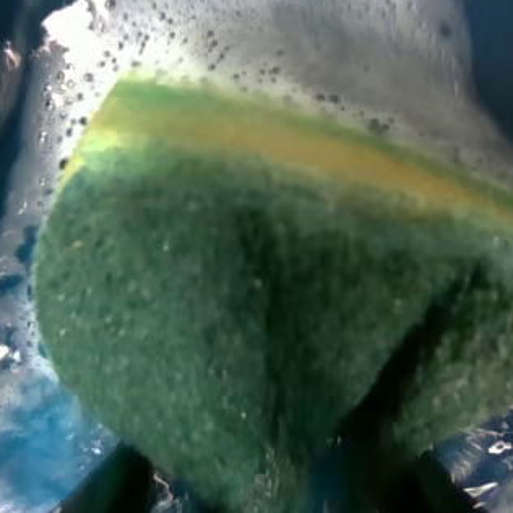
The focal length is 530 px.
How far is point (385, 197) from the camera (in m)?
0.065
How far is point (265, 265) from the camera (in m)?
0.063
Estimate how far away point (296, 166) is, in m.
0.065
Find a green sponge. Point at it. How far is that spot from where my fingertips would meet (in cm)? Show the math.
Where the fingertips would meet: pixel (268, 434), depth: about 9.5 cm
Green sponge: pixel (289, 276), depth: about 6.3 cm
Forward = object depth - fingertip depth = 6.3 - 9.5 = -3.2 cm
Right of the fingertips: about 0.3 cm
Down from the fingertips: about -3.0 cm
Straight-line distance = sqrt(forward^2 + right^2 + down^2) = sqrt((-3.2)^2 + 0.3^2 + (-3.0)^2) = 4.4 cm
